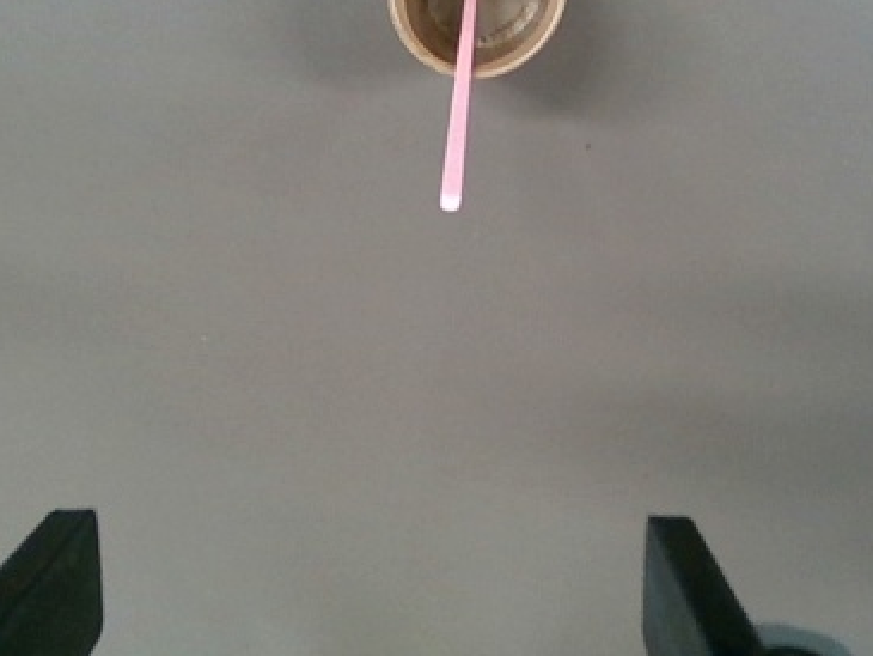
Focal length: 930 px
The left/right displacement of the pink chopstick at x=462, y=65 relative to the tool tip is 2.1 centimeters right.
